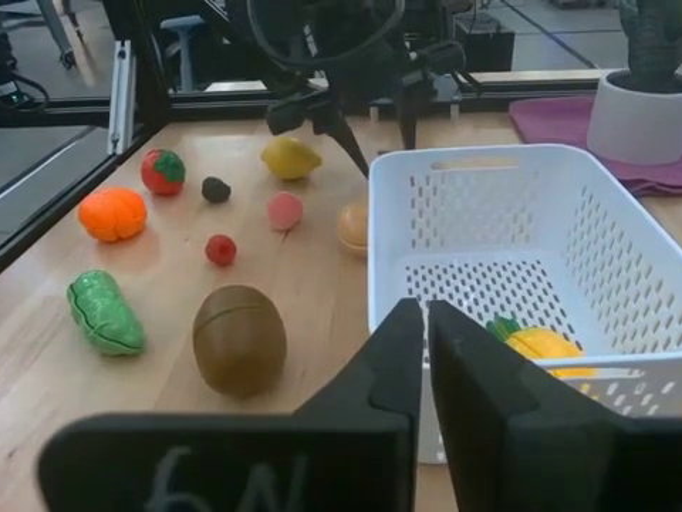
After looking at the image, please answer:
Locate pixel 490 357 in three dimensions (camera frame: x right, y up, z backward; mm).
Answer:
(24, -16, -73)

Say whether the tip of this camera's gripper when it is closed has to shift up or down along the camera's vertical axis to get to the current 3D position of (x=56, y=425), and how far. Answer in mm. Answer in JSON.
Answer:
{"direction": "down", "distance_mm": 78}

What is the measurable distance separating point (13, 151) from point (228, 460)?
3546mm

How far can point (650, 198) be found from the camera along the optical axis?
0.41 meters

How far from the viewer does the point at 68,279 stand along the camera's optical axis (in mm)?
394

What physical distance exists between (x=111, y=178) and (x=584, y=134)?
55.2 centimetres

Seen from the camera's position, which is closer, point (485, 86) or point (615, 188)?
point (615, 188)

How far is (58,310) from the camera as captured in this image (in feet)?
1.18

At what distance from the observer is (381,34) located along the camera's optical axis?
1.189 feet

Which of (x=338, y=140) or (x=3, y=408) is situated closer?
(x=3, y=408)

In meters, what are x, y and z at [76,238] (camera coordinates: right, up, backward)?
(-0.243, 0.016, -0.446)

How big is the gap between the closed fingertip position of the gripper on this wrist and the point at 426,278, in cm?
24.1

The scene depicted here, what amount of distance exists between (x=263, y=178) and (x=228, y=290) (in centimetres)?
25.1

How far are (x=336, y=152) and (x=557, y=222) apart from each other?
0.976 ft

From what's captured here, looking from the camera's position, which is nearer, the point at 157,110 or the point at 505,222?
the point at 505,222

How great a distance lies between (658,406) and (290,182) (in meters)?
0.39

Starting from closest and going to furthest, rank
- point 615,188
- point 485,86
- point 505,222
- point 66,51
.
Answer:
point 615,188
point 505,222
point 485,86
point 66,51

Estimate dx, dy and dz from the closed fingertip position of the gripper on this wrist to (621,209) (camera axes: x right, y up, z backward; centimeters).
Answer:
(14.8, 4.5, -15.3)

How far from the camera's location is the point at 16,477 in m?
0.25

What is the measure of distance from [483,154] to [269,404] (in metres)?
0.22

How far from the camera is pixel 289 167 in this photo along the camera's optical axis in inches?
19.03

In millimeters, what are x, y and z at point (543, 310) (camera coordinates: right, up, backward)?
(138, -37, -304)

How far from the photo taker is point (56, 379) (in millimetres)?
305

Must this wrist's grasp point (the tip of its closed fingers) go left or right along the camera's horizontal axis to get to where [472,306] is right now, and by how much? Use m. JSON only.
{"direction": "right", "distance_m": 0.071}

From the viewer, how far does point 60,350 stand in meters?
0.33

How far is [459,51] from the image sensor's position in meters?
0.41

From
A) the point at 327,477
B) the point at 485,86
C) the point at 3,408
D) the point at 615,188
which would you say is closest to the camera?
the point at 327,477
